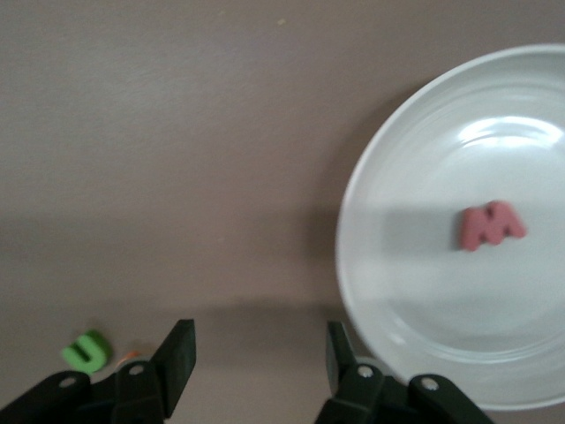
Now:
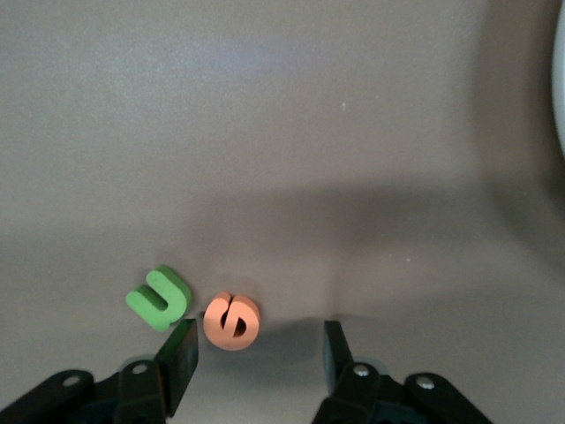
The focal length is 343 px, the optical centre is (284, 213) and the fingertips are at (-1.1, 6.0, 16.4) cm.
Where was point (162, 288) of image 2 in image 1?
[88, 347]
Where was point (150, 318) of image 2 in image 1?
[78, 367]
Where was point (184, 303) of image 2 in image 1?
[103, 358]
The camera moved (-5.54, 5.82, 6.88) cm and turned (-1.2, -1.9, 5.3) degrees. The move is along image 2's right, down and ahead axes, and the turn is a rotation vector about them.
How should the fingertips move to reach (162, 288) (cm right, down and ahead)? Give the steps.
Match in image 1: (88, 347)
Lens distortion: small
With the camera's turn undone = (88, 347) rotated by (1.2, 1.9, -5.3) degrees = (117, 353)
Parallax in y = 353 − 288 = 65 px
Pixels from centre = 353 − 213 = 140 px
Depth = (focal length × move down − pixels from centre × move ahead) ÷ parallax = (343 × 5.82 − 140 × 6.88) ÷ 65 = (1996.26 − 963.2) ÷ 65 = 1033.06 ÷ 65 = 15.9 cm
Right of the camera = (x − centre x) × depth ÷ focal length = (162 − 284) × 15.9 ÷ 343 = -5.7 cm
Down from the camera = (y − centre y) × depth ÷ focal length = (288 − 213) × 15.9 ÷ 343 = 3.5 cm
Offset = (right, down, depth) − fingertips = (-5.7, 3.5, 15.9) − (-1.1, 6.0, 16.4) = (-4.6, -2.5, -0.5) cm
Would the fingertips close on that exact spot? no
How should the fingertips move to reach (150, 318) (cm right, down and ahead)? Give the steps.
Match in image 1: (78, 367)
Lens distortion: small
With the camera's turn undone = (78, 367) rotated by (1.2, 1.9, -5.3) degrees = (109, 373)
Parallax in y = 373 − 318 = 55 px
Pixels from centre = 373 − 213 = 160 px
Depth = (focal length × move down − pixels from centre × move ahead) ÷ parallax = (343 × 5.82 − 160 × 6.88) ÷ 55 = (1996.26 − 1100.8) ÷ 55 = 895.46 ÷ 55 = 16.3 cm
Right of the camera = (x − centre x) × depth ÷ focal length = (150 − 284) × 16.3 ÷ 343 = -6.4 cm
Down from the camera = (y − centre y) × depth ÷ focal length = (318 − 213) × 16.3 ÷ 343 = 5.0 cm
Offset = (right, down, depth) − fingertips = (-6.4, 5.0, 16.3) − (-1.1, 6.0, 16.4) = (-5.3, -1.0, -0.1) cm
Would the fingertips close on that exact spot? no
